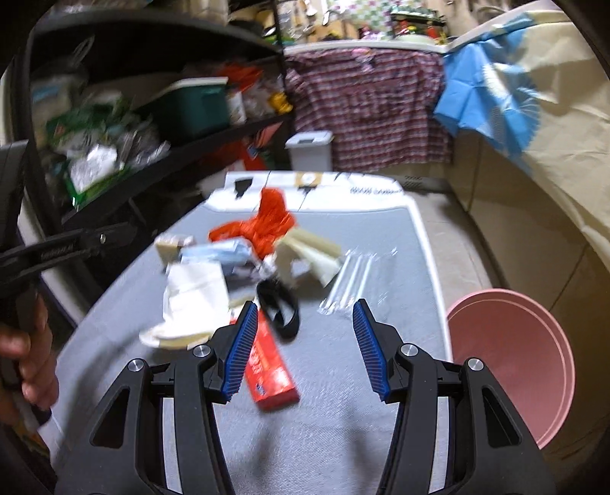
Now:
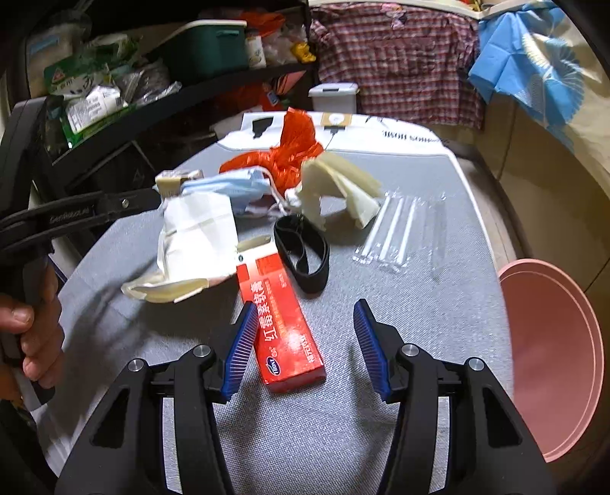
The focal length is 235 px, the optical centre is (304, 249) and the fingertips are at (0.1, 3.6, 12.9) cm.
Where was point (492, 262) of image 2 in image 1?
[436, 302]
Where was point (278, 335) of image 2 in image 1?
[262, 368]
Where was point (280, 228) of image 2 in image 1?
[260, 289]
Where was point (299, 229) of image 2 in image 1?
[275, 289]
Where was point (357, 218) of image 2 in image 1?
[319, 280]
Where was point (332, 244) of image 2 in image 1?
[301, 300]
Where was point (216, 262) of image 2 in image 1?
[213, 317]
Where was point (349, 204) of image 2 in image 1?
[312, 270]
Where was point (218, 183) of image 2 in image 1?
[210, 253]
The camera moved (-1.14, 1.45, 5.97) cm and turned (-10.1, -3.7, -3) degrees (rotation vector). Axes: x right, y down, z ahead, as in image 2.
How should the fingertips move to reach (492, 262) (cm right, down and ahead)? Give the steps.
In image 1: (436, 302)
Lens distortion: too large to triangulate
Depth by eye: about 15.6 cm
Right of the camera: about 16.4 cm
Down from the camera: about 1.1 cm
From the fingertips = (right, down, depth) - fingertips = (16.4, 1.1, 15.6) - (0.1, 3.6, 12.9) = (16.3, -2.5, 2.7) cm
Is that point where the fingertips would close? no
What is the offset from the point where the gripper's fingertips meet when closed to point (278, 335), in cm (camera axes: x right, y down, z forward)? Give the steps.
In image 1: (262, 368)
Lens distortion: too large to triangulate
Depth by eye: about 12.5 cm
Right of the camera: about -1.5 cm
Down from the camera: about 4.8 cm
From the fingertips = (right, down, depth) - fingertips = (-1.5, 4.8, 12.5) - (0.1, 3.6, 12.9) = (-1.6, 1.2, -0.4) cm
Is that point where the fingertips would close? maybe
